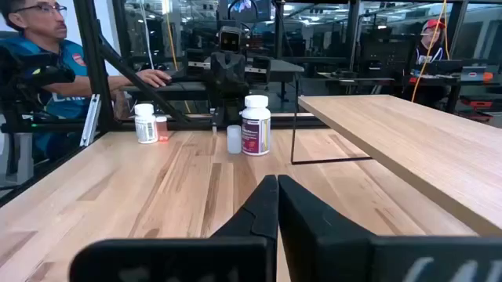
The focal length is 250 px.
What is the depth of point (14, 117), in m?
0.690
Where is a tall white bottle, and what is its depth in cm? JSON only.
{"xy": [256, 124], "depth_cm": 56.1}
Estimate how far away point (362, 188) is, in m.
0.464
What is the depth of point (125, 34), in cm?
331.4
